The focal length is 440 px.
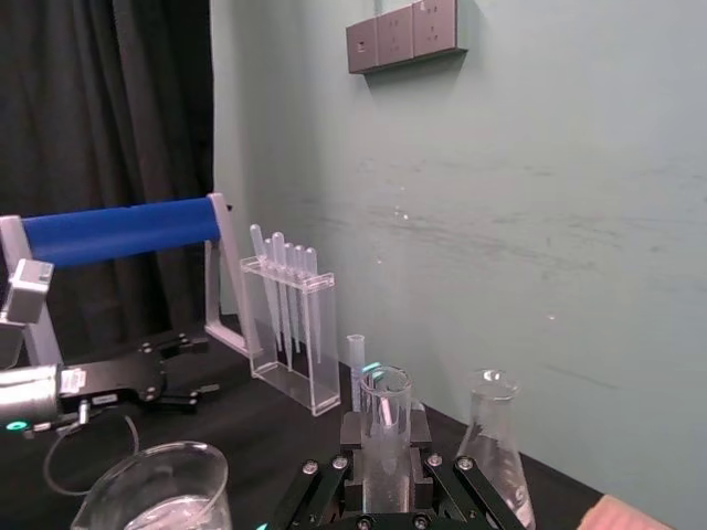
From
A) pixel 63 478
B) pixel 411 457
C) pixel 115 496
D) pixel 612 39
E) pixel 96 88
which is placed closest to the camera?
pixel 411 457

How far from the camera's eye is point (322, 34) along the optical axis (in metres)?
0.954

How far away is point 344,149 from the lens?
983 millimetres

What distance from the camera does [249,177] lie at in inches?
52.33

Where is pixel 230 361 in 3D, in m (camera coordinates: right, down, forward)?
(-0.212, 0.149, 0.724)

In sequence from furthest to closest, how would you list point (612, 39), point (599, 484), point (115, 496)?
point (599, 484) → point (612, 39) → point (115, 496)

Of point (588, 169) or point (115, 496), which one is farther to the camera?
point (588, 169)

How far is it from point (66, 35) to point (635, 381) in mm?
1301

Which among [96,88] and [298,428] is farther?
[96,88]

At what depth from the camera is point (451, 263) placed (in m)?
0.828

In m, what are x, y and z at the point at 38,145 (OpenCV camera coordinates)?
(-0.767, -0.305, 1.034)

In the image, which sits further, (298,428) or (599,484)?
(599,484)

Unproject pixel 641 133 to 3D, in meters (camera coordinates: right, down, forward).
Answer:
(0.365, -0.179, 0.555)

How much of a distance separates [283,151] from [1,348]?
2.925 feet

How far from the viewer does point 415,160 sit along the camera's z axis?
83.8 centimetres

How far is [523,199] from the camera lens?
695 millimetres

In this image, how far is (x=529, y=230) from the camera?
27.46 inches

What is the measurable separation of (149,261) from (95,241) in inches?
20.06

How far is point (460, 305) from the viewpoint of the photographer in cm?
83.3

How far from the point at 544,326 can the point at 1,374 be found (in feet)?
2.333

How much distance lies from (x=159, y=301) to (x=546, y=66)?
0.981m

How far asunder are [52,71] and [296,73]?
1.838ft

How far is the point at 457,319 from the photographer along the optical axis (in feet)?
2.773
